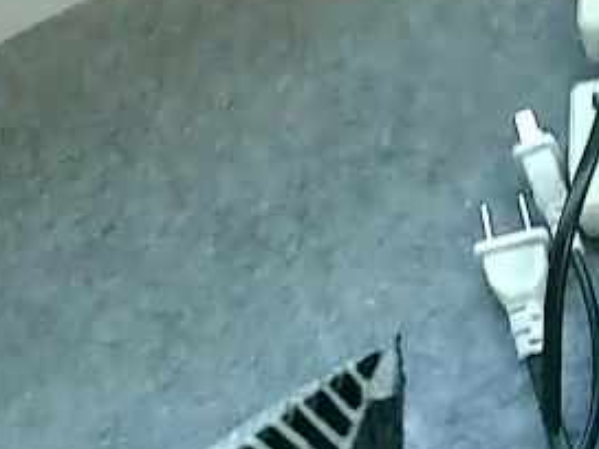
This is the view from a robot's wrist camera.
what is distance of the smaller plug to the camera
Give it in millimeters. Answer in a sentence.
The smaller plug has a depth from the camera of 302 millimeters.

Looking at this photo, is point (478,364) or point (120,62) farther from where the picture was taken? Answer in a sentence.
Of point (478,364) and point (120,62), the one sitting further away is point (120,62).

